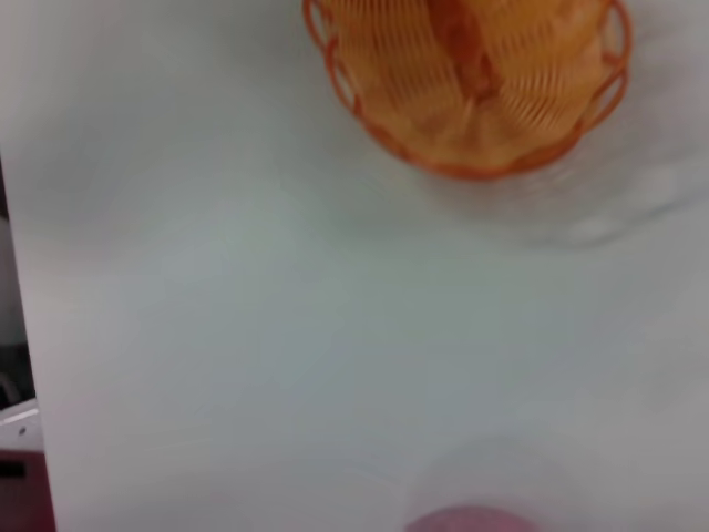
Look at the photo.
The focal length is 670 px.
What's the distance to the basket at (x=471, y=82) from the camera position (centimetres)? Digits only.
27.7
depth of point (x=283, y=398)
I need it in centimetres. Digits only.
28.0
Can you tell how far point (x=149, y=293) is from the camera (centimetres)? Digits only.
30.9
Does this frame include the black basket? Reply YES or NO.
NO
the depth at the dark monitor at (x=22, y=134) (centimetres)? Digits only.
not found
